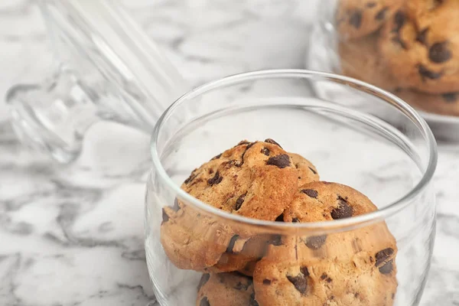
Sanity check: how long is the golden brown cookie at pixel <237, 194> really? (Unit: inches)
2.2
